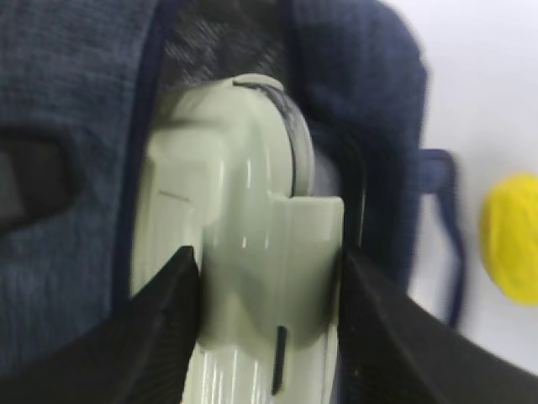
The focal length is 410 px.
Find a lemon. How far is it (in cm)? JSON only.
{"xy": [513, 240], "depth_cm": 21.8}
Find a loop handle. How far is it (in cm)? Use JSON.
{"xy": [450, 236], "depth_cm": 27.7}
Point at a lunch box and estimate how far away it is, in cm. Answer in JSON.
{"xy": [253, 236], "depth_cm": 10.2}
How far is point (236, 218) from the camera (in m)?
0.104
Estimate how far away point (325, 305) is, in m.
0.108
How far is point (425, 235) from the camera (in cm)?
28.5
